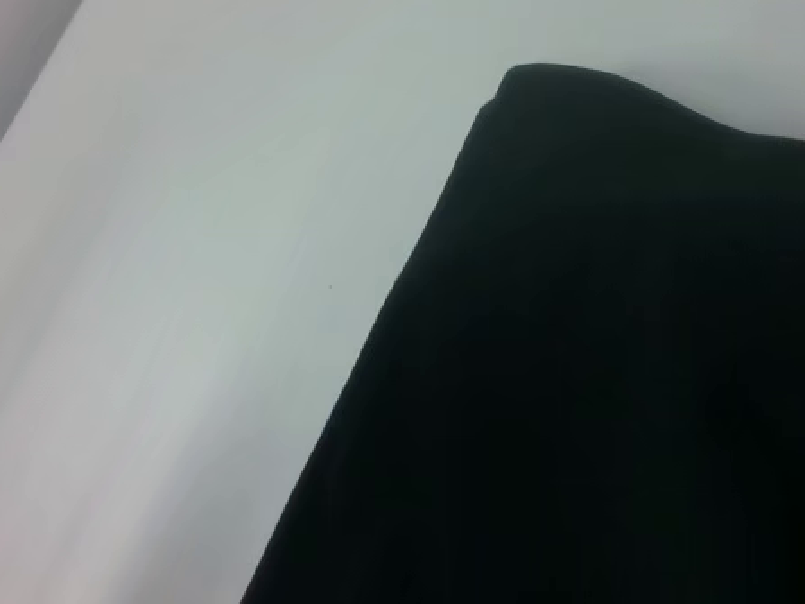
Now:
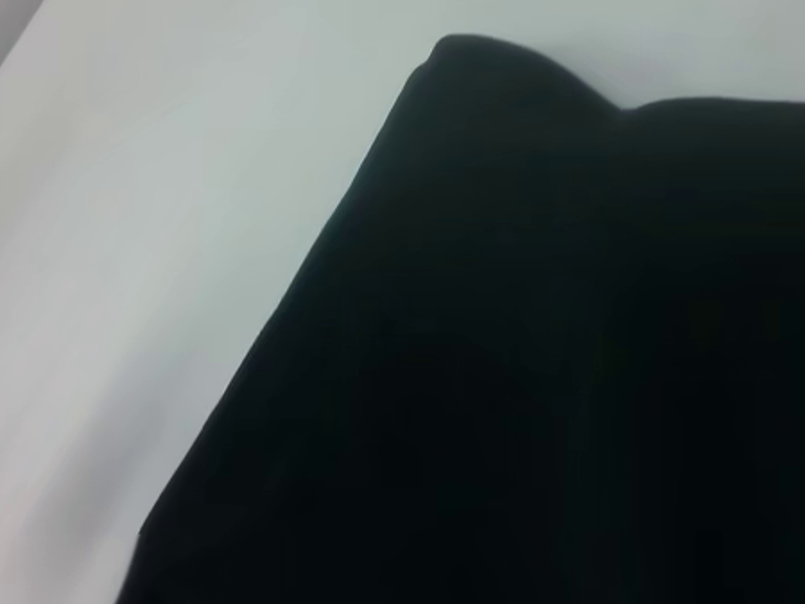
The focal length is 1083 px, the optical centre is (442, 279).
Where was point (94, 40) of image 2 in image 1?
[131, 63]
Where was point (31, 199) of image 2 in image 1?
[76, 238]
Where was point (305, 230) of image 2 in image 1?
[390, 279]
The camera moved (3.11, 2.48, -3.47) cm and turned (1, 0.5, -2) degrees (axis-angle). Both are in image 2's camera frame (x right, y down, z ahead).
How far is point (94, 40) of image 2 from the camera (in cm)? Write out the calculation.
In image 1: (131, 63)
Lens distortion: small
Without the rotation = (131, 63) rotated by (-1, -0.5, 2) degrees = (129, 71)
Disparity in x = 129 - 94 = 35 px
Pixels from centre = 129 - 442 = -313 px
Depth = (focal length × move right - pixels from centre × move ahead) / disparity = (1083 × 3.11 - (-313) × (-3.47)) / 35 = (3368.13 - 1086.11) / 35 = 2282.02 / 35 = 65.2 cm
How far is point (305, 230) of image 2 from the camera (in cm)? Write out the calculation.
In image 1: (390, 279)
Lens distortion: small
Without the rotation = (390, 279) rotated by (-1, -0.5, 2) degrees = (380, 296)
Disparity in x = 380 - 305 = 75 px
Pixels from centre = 380 - 442 = -62 px
Depth = (focal length × move right - pixels from centre × move ahead) / disparity = (1083 × 3.11 - (-62) × (-3.47)) / 75 = (3368.13 - 215.14) / 75 = 3152.99 / 75 = 42.0 cm
